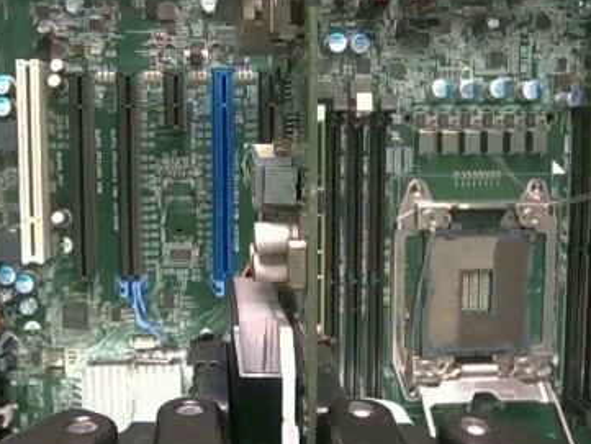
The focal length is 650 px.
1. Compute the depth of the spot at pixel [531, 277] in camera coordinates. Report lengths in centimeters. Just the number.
31.4
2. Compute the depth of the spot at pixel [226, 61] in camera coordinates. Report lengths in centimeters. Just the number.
27.8
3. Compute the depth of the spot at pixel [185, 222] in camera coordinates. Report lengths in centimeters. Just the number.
28.5
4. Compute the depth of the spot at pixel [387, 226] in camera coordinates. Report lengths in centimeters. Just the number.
29.9
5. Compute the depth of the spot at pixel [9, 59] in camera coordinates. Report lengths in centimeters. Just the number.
26.2
